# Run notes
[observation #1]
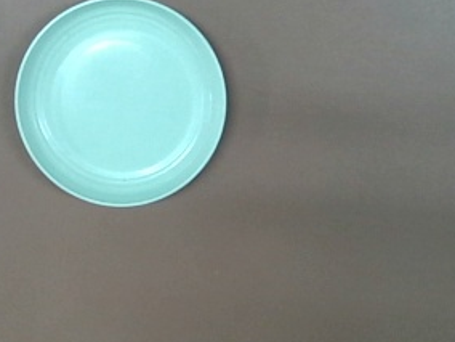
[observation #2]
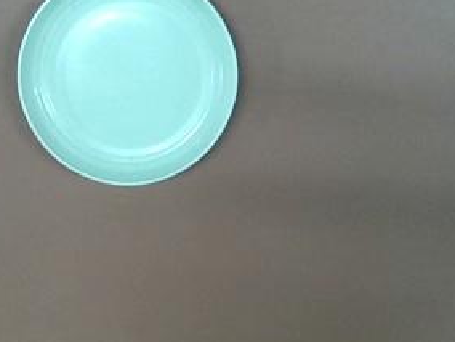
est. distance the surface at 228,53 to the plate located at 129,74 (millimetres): 93
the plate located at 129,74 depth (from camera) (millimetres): 570
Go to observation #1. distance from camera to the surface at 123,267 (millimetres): 639
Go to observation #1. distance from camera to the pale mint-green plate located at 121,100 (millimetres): 593
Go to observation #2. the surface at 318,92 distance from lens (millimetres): 599
